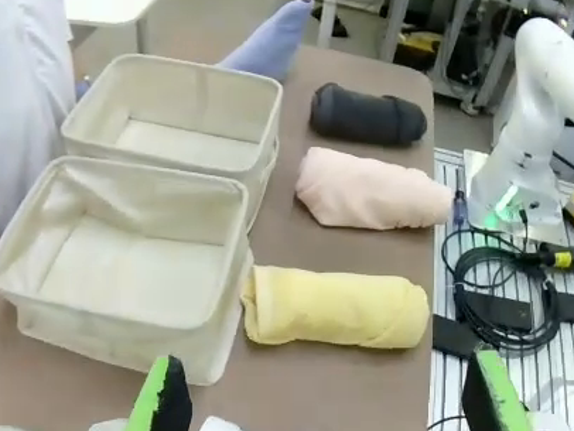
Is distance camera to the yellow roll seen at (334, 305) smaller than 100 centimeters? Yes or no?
Yes.

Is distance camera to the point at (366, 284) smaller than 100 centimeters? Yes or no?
Yes.

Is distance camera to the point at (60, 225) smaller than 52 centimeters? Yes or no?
No.

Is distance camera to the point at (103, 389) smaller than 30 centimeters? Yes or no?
No.

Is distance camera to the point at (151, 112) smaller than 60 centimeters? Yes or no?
No.

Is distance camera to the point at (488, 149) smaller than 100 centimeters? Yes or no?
No.

